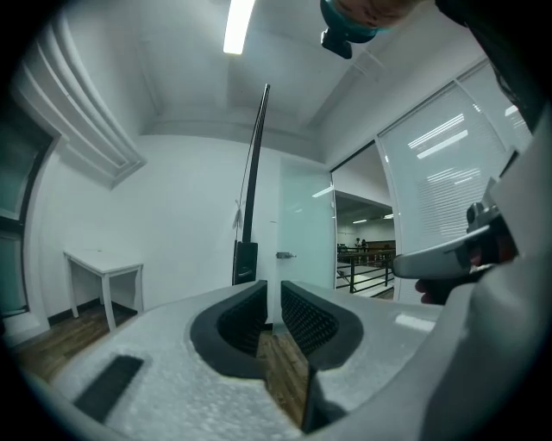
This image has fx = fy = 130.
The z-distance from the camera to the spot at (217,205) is 1.47m.
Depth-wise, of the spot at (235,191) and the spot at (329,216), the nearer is the spot at (235,191).
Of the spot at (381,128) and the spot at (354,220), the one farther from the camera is the spot at (354,220).
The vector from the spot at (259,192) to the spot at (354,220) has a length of 2.97m.
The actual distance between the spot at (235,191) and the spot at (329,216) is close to 1.36m.
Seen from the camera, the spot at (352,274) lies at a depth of 2.17m.
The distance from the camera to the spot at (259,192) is 1.63m.
